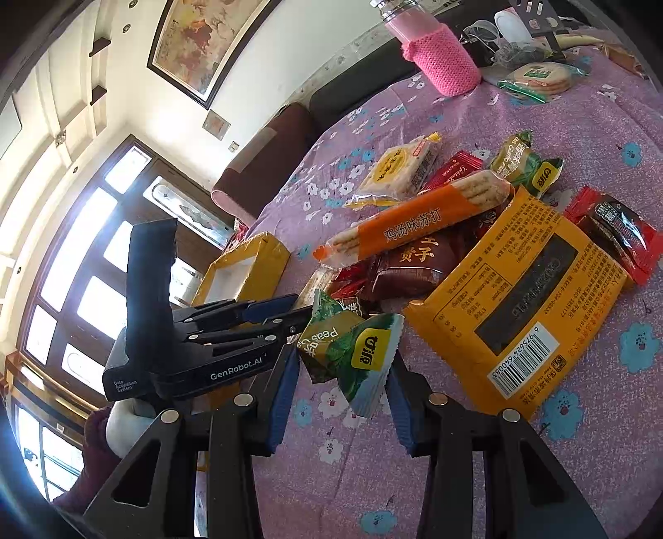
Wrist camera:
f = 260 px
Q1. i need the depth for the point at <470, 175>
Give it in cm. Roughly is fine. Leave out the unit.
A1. 11

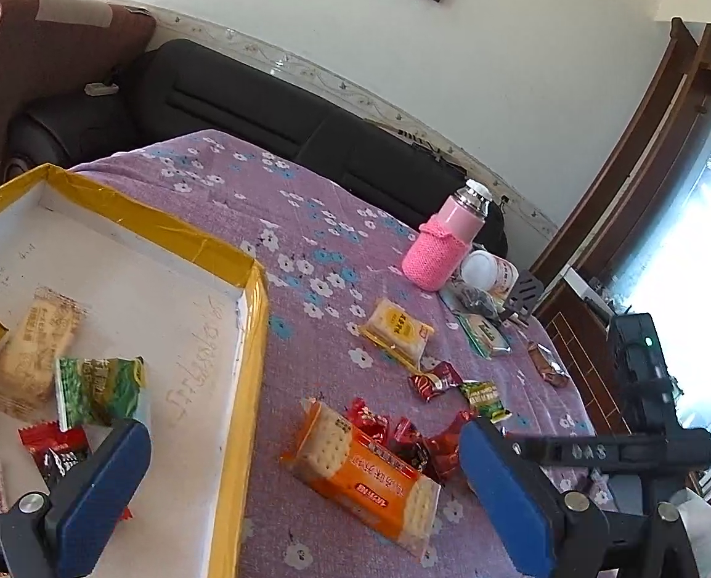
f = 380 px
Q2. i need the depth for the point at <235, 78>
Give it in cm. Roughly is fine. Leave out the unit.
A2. 135

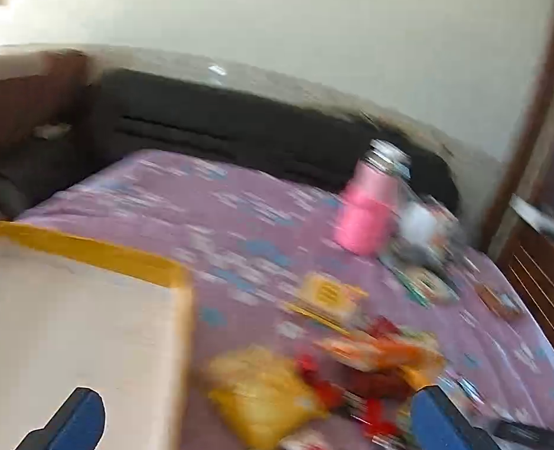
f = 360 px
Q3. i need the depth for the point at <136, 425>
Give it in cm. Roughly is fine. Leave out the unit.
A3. 22

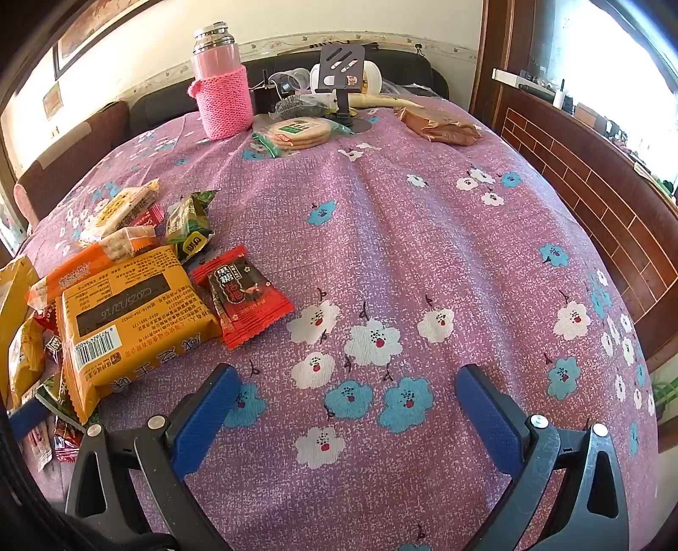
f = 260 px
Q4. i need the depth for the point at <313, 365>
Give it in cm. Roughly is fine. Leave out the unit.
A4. 11

